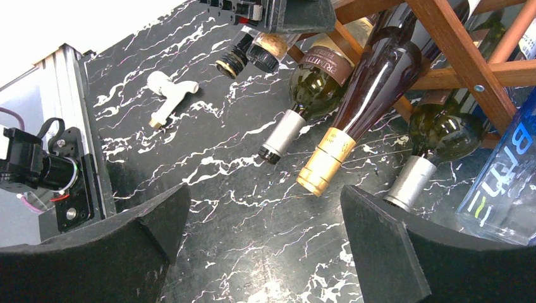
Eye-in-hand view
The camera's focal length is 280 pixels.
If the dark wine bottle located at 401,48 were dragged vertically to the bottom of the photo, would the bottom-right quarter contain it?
Yes.
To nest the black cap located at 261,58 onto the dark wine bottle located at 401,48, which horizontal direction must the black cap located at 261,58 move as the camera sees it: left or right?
Right.
